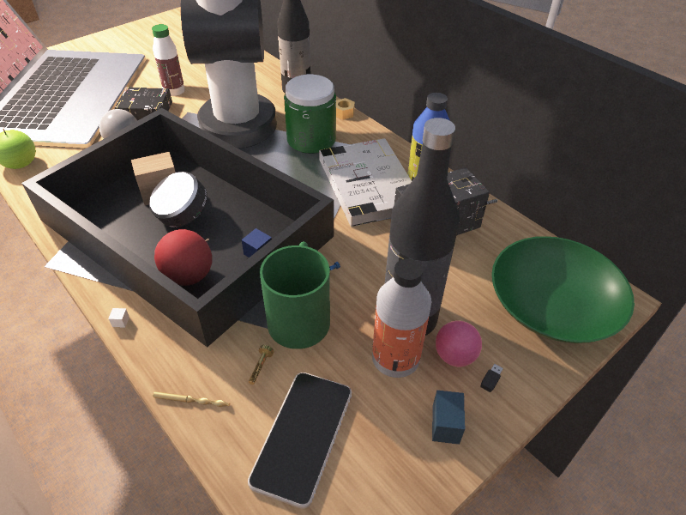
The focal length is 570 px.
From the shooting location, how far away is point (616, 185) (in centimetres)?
92.9

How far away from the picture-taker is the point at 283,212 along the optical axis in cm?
89.5

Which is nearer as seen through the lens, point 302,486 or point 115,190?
point 302,486

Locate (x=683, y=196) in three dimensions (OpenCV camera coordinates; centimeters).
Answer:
(51.2, -9.1, 85.1)

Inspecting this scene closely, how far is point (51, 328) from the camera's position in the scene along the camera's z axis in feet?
5.795

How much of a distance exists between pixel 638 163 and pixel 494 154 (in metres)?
0.280

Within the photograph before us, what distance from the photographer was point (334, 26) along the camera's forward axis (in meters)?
1.286

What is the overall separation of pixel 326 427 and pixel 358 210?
35.5cm

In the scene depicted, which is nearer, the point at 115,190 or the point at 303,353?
the point at 303,353

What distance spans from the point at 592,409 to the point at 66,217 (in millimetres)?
1103

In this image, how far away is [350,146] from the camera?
0.993 meters

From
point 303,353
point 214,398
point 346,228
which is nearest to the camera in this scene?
point 214,398

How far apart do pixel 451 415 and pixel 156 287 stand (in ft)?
1.290

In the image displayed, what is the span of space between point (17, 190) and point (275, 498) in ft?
2.246

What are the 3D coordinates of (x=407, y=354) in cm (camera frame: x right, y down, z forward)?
(7.6, 11.4, 66.7)

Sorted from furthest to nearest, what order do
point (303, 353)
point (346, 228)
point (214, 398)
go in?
point (346, 228), point (303, 353), point (214, 398)

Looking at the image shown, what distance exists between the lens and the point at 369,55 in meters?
1.243

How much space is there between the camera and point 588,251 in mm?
802

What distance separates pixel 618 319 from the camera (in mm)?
732

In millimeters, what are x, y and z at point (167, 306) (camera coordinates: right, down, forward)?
(-228, 64, 735)

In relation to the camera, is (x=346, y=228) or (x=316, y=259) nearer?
(x=316, y=259)

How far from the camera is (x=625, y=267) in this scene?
0.992 m

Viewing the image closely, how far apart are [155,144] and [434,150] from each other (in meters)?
0.603
